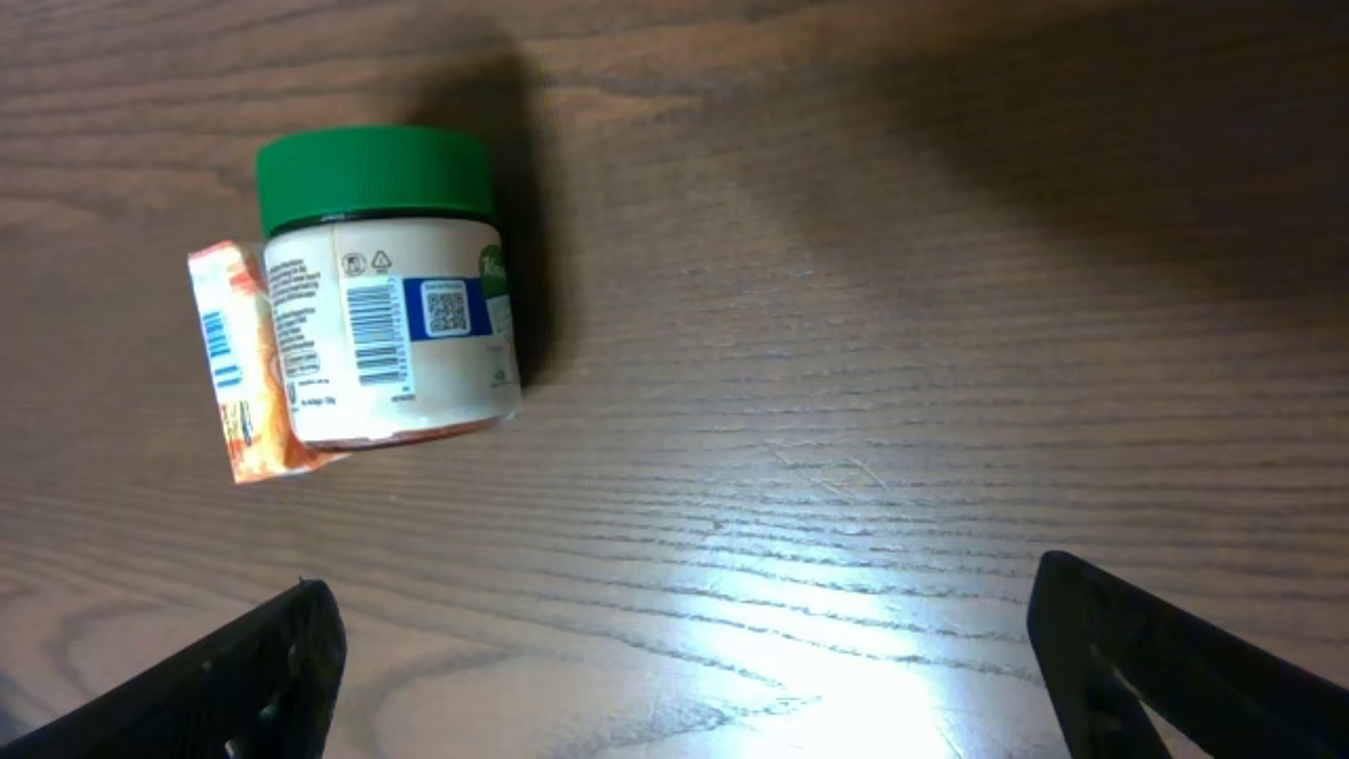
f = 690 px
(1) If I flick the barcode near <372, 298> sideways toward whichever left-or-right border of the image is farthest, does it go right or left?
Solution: Right.
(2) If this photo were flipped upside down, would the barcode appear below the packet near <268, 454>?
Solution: Yes.
